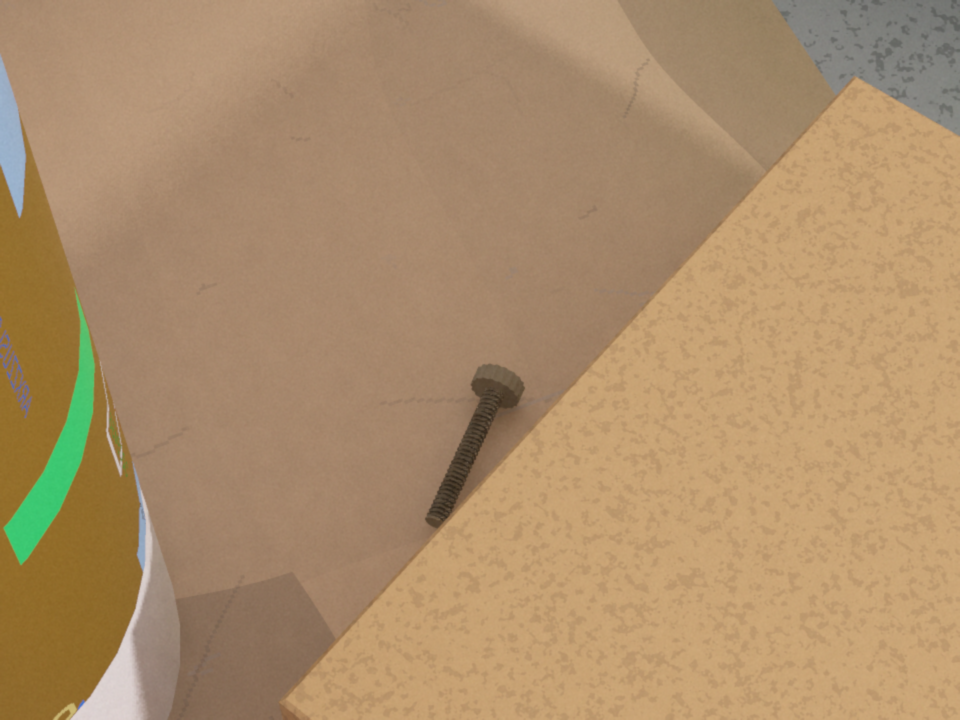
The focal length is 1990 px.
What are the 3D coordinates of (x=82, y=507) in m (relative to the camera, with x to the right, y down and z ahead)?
(-0.054, 0.020, 0.271)

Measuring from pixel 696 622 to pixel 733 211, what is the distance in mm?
75

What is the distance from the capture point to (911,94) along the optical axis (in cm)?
41.1

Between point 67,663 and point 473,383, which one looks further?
point 473,383

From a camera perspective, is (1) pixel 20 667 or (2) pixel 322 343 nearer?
(1) pixel 20 667

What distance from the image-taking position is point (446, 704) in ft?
0.936

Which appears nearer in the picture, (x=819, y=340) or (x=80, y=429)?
(x=80, y=429)

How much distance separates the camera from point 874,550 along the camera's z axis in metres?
0.298

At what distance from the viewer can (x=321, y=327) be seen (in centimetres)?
38.1

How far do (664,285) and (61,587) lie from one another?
0.361ft

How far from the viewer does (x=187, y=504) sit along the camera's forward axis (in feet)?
1.184

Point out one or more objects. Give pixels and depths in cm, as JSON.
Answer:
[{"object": "bolt", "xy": [493, 397], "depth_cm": 36.5}]

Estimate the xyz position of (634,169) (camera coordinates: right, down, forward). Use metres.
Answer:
(0.031, -0.038, 0.400)

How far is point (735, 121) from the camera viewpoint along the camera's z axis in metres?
0.407

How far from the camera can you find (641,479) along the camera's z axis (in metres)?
0.304

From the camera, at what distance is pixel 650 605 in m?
0.293

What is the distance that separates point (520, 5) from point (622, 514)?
0.158 meters
